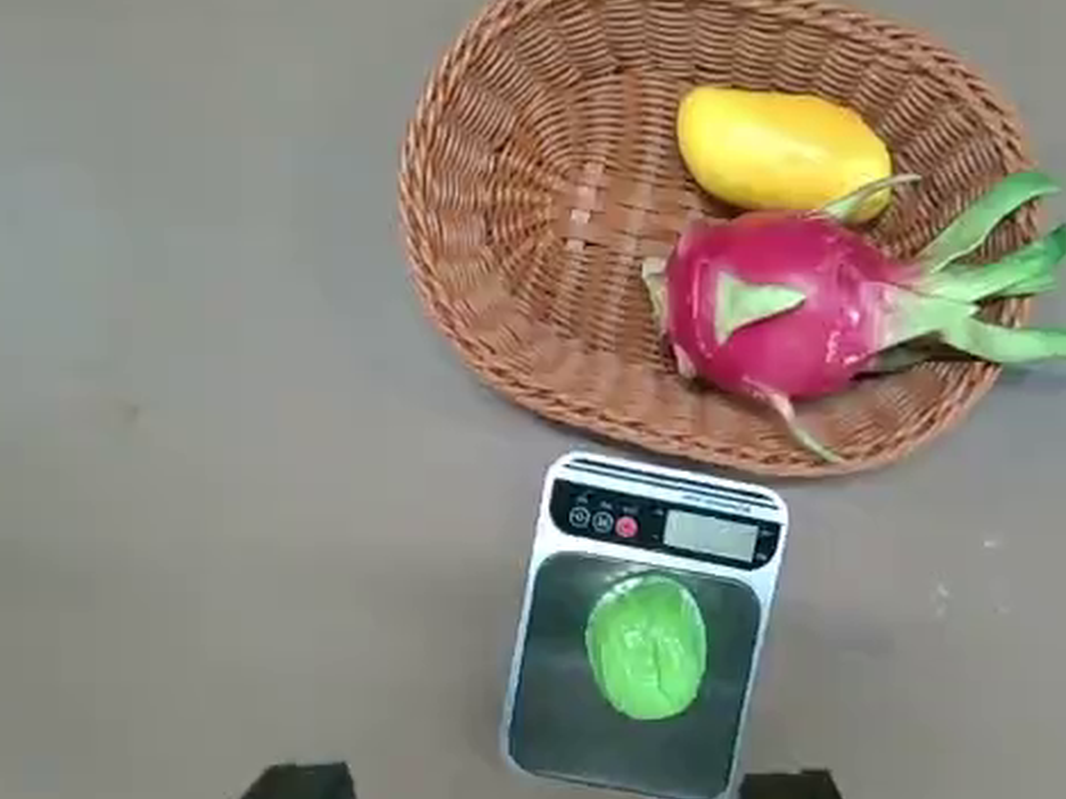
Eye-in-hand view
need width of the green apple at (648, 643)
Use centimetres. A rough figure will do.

6 centimetres

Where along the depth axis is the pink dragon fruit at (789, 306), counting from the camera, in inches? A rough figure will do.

16 inches

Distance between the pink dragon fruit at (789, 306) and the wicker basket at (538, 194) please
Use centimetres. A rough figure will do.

20 centimetres

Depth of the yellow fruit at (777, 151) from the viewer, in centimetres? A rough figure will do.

46 centimetres

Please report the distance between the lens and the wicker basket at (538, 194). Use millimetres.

521 millimetres

